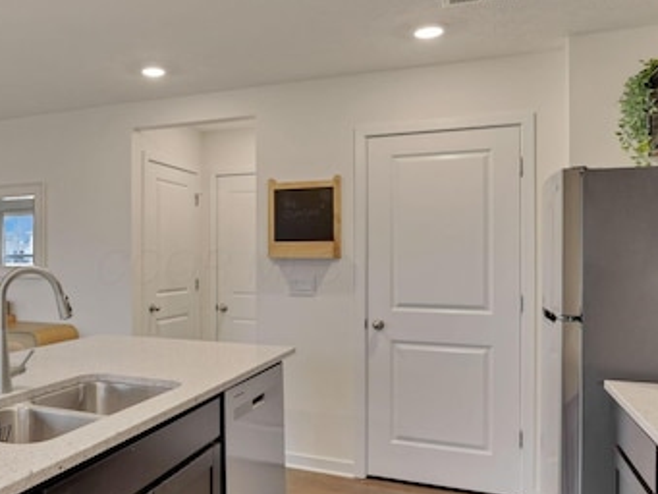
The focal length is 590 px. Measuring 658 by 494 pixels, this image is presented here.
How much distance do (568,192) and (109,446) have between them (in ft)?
6.02

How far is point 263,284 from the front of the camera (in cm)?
384

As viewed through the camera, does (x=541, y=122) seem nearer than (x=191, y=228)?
Yes

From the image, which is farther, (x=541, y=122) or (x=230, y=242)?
(x=230, y=242)

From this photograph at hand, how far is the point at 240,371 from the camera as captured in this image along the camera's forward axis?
215 centimetres

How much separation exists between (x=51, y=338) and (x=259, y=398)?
235 centimetres

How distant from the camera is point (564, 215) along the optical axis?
235cm

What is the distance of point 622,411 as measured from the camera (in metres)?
2.17

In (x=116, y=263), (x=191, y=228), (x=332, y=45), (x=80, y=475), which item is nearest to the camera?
(x=80, y=475)

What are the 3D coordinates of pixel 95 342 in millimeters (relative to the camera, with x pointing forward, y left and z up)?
(2779, 1175, -481)

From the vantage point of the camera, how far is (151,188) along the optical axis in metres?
4.33

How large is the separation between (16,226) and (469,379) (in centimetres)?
355

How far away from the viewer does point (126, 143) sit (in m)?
4.14

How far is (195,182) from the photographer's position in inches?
197

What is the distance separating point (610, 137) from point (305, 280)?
178cm

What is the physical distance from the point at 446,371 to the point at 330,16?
205 centimetres

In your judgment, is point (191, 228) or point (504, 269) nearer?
point (504, 269)

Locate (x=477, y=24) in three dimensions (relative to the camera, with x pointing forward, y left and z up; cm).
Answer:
(304, -68, 107)

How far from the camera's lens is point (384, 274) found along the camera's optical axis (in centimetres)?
365

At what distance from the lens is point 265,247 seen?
3851 millimetres

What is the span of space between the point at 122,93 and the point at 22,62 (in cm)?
82

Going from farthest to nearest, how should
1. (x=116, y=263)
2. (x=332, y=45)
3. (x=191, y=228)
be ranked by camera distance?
(x=191, y=228) → (x=116, y=263) → (x=332, y=45)

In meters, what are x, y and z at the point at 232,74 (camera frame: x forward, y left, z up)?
(3.61, 0.61, 1.06)
